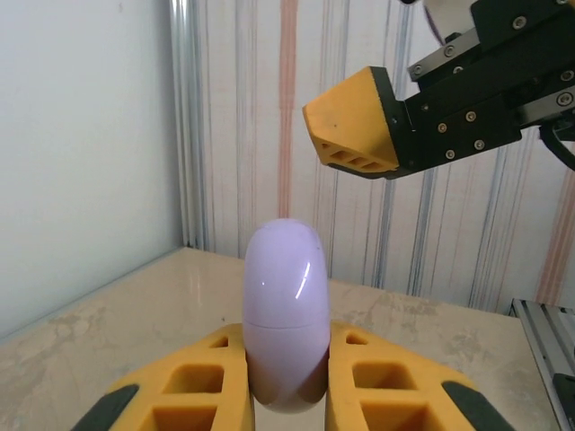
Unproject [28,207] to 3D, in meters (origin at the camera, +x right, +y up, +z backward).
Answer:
(-0.441, 0.009, -0.598)

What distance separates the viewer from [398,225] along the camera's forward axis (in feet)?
2.322

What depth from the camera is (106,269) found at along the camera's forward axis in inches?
30.38

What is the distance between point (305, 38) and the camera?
0.694 metres

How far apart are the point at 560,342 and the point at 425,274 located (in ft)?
0.773

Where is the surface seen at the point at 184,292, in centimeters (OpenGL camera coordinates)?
(-18.5, -14.8, -65.4)

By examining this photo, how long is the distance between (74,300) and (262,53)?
2.107 ft

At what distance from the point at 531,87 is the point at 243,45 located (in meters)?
0.688

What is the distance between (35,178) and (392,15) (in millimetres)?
692

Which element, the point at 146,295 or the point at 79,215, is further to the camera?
the point at 79,215

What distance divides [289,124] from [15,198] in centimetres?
51.9

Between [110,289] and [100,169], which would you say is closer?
[110,289]

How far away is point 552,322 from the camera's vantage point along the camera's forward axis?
58.0 cm

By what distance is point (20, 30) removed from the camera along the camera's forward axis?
1.789ft

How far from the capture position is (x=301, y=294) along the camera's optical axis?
0.074 metres

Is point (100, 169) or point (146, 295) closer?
point (146, 295)

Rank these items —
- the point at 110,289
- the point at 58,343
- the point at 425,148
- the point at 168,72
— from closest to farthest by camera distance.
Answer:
the point at 425,148 → the point at 58,343 → the point at 110,289 → the point at 168,72

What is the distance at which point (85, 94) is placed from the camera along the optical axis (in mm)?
660

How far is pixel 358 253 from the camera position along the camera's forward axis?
29.79 inches

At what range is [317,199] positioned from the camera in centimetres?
76.7

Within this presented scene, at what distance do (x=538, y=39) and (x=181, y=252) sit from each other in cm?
78.4

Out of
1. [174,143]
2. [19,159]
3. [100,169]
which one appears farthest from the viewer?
[174,143]

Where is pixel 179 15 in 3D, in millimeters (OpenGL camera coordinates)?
(-232, 439, -771)
